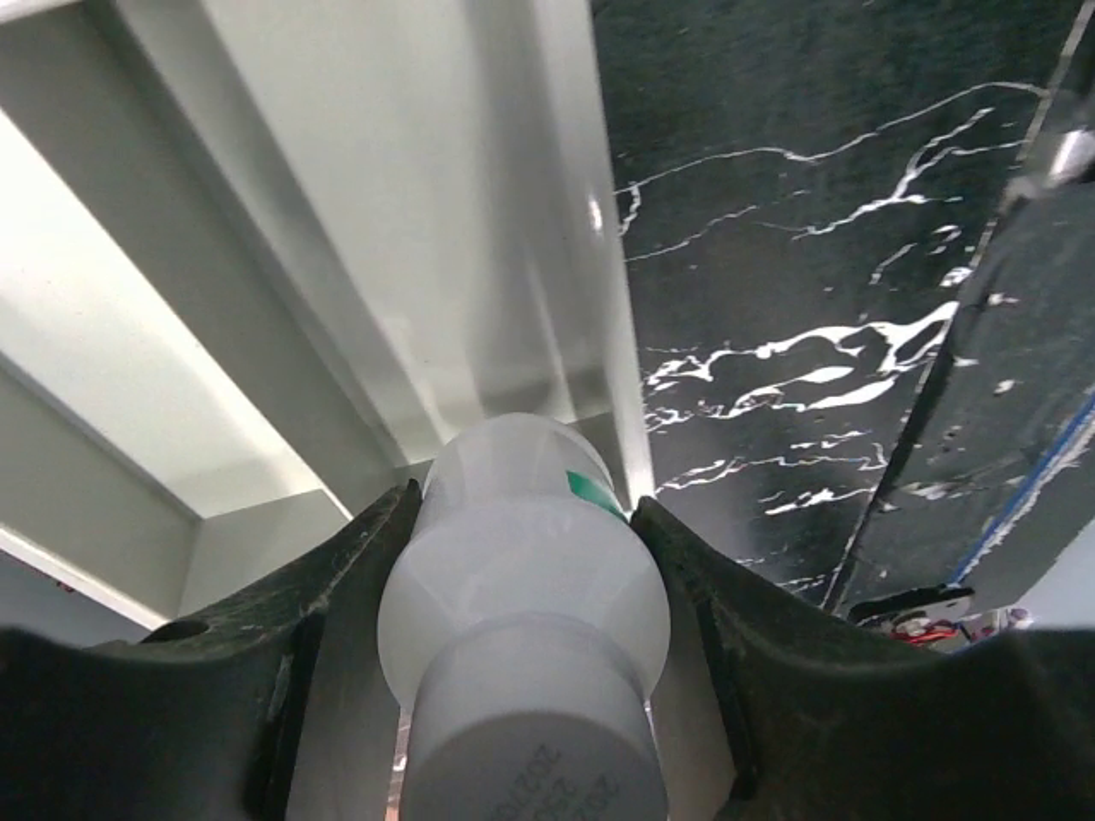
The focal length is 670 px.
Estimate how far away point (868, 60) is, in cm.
12.7
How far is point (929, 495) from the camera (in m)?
0.286
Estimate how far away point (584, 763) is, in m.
0.074
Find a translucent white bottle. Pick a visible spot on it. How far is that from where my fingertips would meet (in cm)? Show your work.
Where the fingertips would meet: at (526, 500), depth ≈ 14.9 cm
Translucent white bottle: at (522, 628), depth ≈ 8.3 cm
Forward = object depth - fingertip depth = 8.3 - 14.9 = -6.6 cm
Right of the fingertips ≈ 0.0 cm
Down from the fingertips ≈ 0.8 cm
Total distance = sqrt(forward^2 + right^2 + down^2) = sqrt((-6.6)^2 + 0.0^2 + 0.8^2) = 6.6 cm
